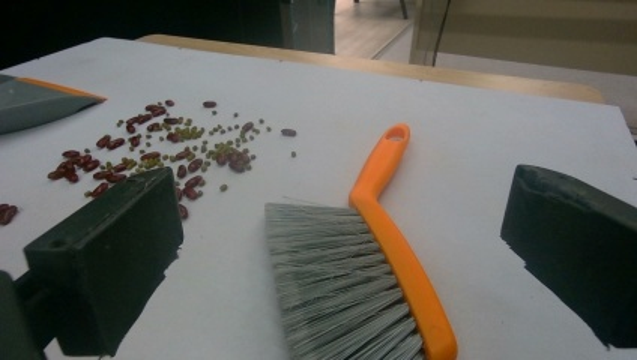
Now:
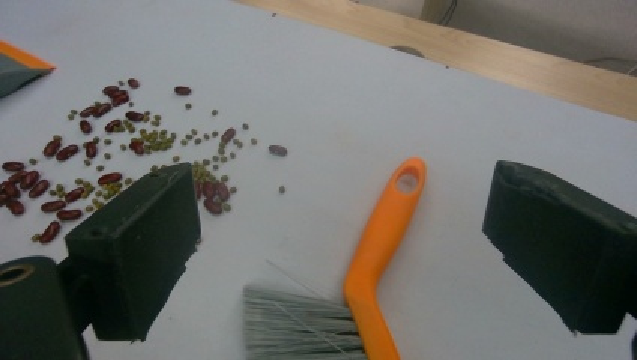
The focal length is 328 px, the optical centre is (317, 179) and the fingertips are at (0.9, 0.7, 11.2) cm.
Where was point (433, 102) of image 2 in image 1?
[412, 99]
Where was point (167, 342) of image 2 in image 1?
[198, 255]
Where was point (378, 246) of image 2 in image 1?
[376, 170]
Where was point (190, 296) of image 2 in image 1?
[216, 221]
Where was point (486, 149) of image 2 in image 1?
[459, 122]
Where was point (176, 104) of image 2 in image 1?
[204, 112]
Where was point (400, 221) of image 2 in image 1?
[392, 155]
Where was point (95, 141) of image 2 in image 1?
[138, 136]
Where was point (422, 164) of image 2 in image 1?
[407, 126]
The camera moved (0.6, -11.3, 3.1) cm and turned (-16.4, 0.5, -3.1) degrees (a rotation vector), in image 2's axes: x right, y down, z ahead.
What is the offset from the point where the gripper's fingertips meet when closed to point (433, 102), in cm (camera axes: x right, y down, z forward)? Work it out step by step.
Same point in image 1: (412, 99)
Lens distortion: small
With the camera's turn undone = (412, 99) rotated by (16.4, -0.5, 3.1) degrees = (428, -5)
Shift in y = -5 − 102 = -107 px
Pixels from centre = -5 − 179 = -184 px
Depth = (focal length × move down − pixels from centre × move ahead) / shift = (328 × (-11.3) − (-184) × 3.1) / (-107) = (-3706.4 − (-570.4)) / (-107) = -3136 / (-107) = 29.3 cm
Right of the camera = (x − centre x) × depth / focal length = (433 − 317) × 29.3 / 328 = 10.4 cm
Down from the camera = (y − centre y) × depth / focal length = (102 − 179) × 29.3 / 328 = -6.9 cm
Offset = (right, down, depth) − fingertips = (10.4, -6.9, 29.3) − (0.9, 0.7, 11.2) = (9.5, -7.6, 18.1) cm
Is that point where the fingertips would close? no
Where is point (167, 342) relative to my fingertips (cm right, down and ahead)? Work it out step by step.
Same point in image 1: (198, 255)
Lens distortion: small
With the camera's turn undone = (198, 255) rotated by (16.4, -0.5, 3.1) degrees = (196, 153)
Shift in y = 153 − 342 = -189 px
Pixels from centre = 153 − 179 = -26 px
Depth = (focal length × move down − pixels from centre × move ahead) / shift = (328 × (-11.3) − (-26) × 3.1) / (-189) = (-3706.4 − (-80.6)) / (-189) = -3625.8 / (-189) = 19.2 cm
Right of the camera ≈ -8.9 cm
Down from the camera ≈ 9.7 cm
Offset = (right, down, depth) − fingertips = (-8.9, 9.7, 19.2) − (0.9, 0.7, 11.2) = (-9.8, 9.0, 8.0) cm
Is that point where the fingertips would close? no
